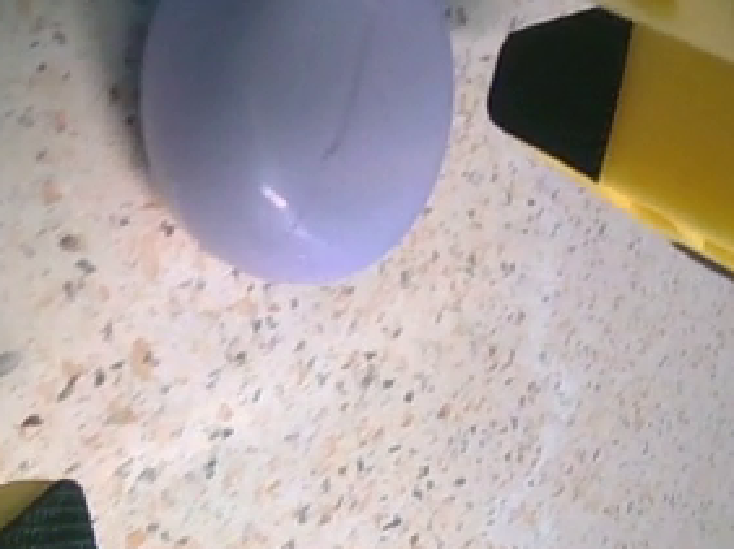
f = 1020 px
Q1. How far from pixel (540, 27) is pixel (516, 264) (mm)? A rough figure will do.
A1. The Euclidean distance from pixel (516, 264) to pixel (540, 27) measures 68 millimetres.

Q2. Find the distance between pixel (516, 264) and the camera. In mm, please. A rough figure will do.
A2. Pixel (516, 264) sits 208 millimetres from the camera.

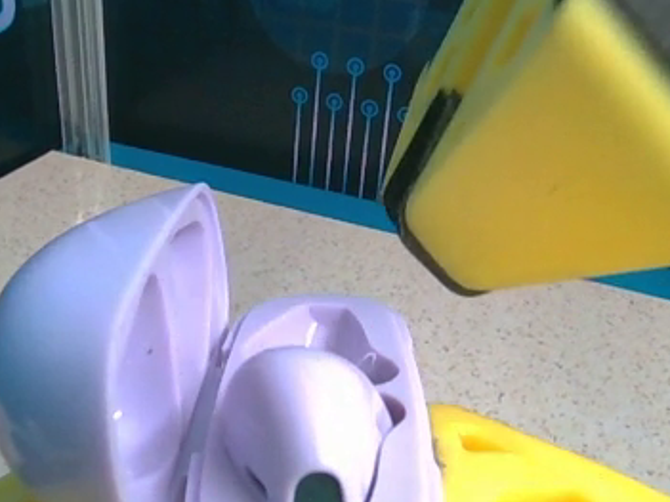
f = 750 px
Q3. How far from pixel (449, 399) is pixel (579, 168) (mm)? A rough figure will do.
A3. The Euclidean distance from pixel (579, 168) to pixel (449, 399) measures 438 millimetres.

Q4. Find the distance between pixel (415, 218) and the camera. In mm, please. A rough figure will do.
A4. Pixel (415, 218) sits 95 millimetres from the camera.

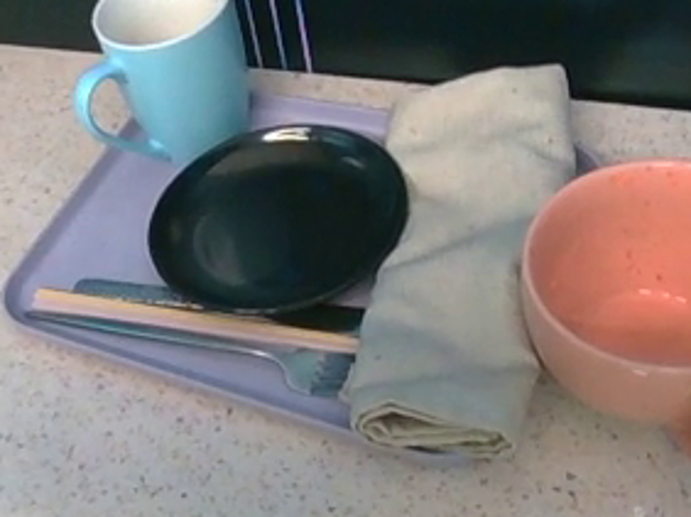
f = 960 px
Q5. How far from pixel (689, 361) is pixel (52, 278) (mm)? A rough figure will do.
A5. The Euclidean distance from pixel (52, 278) to pixel (689, 361) measures 353 millimetres.

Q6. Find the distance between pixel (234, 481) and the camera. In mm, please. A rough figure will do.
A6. Pixel (234, 481) sits 467 millimetres from the camera.

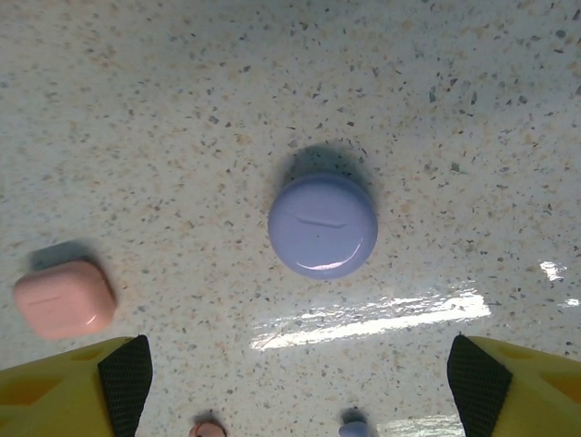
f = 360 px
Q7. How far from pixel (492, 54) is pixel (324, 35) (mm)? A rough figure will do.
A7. The Euclidean distance from pixel (324, 35) to pixel (492, 54) measures 67 millimetres.

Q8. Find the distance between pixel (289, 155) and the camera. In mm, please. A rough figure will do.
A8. Pixel (289, 155) sits 169 millimetres from the camera.

